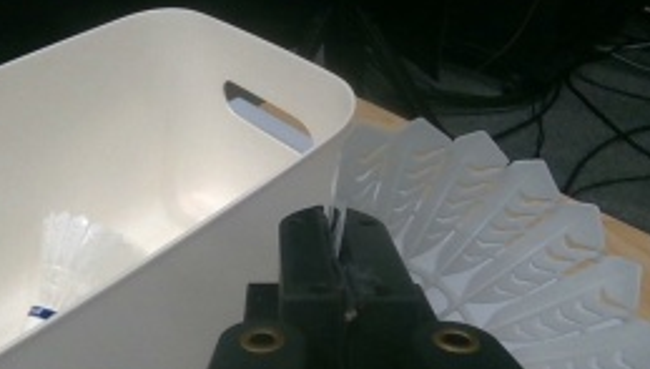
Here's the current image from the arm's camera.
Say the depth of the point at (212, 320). Relative to the camera, the point at (212, 320) sits at a depth of 23.0 cm.
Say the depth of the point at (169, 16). Relative to the camera, the point at (169, 16) sits at a depth of 33.7 cm.
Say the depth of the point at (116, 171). Relative to the camera, the point at (116, 171) sits at a depth of 37.1 cm.
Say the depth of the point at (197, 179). Relative to the camera, the point at (197, 179) sits at a depth of 40.4 cm.
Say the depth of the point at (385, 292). Relative to the camera, the point at (385, 292) sits at a depth of 8.1 cm.
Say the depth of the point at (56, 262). Relative to the camera, the point at (56, 262) sits at a depth of 32.8 cm.
